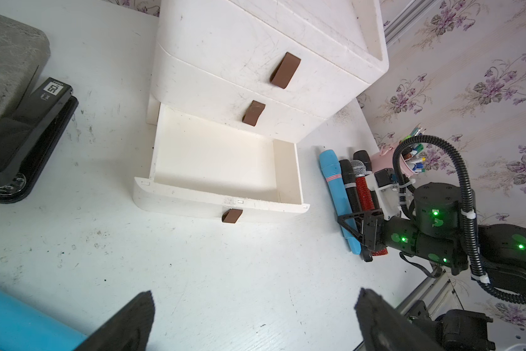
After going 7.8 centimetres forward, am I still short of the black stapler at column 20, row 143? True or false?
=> True.
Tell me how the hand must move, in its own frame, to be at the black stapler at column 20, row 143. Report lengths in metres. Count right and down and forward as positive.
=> [-0.246, -0.023, 0.149]
